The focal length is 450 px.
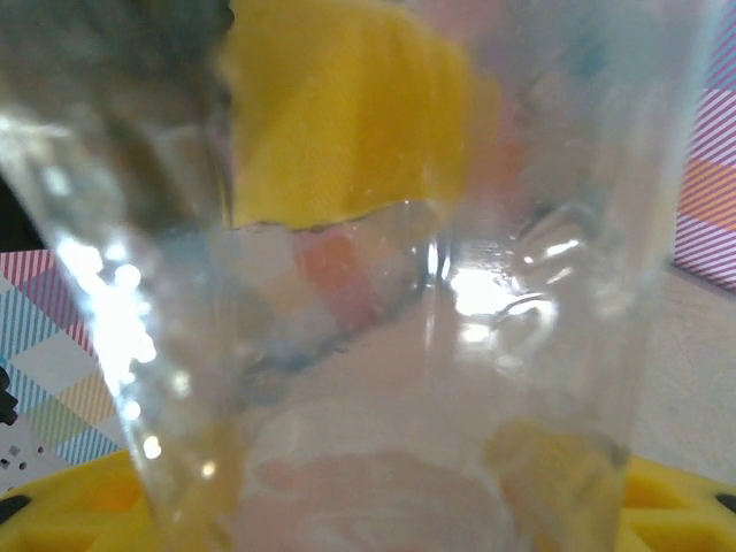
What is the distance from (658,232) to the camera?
64.1cm

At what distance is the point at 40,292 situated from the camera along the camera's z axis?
568mm

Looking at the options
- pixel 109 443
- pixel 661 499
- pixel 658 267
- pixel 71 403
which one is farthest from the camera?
pixel 109 443

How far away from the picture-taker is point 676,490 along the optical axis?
64 mm

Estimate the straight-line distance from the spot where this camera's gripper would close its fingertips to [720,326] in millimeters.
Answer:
631

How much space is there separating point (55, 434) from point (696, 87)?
997mm

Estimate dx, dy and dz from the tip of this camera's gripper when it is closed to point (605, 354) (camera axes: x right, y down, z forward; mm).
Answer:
(306, 62, 475)

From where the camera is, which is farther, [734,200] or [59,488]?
[734,200]

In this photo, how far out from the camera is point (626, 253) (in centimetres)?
63.7

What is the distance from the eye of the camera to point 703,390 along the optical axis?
19.63 inches

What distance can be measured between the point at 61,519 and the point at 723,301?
0.715 m

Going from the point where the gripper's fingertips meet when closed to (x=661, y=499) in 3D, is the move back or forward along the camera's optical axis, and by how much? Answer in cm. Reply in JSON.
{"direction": "back", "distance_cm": 3.1}

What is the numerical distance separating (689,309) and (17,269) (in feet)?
2.757

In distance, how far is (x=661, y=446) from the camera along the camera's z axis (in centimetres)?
47.1

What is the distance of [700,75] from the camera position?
49.0 cm

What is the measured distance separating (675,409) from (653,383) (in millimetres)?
38

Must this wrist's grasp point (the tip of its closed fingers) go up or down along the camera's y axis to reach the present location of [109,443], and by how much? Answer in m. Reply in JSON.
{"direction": "down", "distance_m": 0.250}

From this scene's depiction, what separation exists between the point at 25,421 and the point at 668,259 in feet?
3.225

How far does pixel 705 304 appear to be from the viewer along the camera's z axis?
57.8cm

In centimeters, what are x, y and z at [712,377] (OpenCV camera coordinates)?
(39.5, 11.3, 50.5)

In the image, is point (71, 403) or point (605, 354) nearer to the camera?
point (605, 354)

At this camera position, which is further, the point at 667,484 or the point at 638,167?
the point at 638,167

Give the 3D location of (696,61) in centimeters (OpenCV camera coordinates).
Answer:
(36.2, -23.5, 48.7)

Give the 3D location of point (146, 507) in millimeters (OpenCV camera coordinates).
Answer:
(-33, 35, 69)

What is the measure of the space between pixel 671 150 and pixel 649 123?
0.046m

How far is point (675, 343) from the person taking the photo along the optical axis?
21.75 inches

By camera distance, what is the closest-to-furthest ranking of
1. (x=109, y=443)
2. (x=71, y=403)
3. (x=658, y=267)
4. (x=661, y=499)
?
(x=661, y=499)
(x=658, y=267)
(x=71, y=403)
(x=109, y=443)
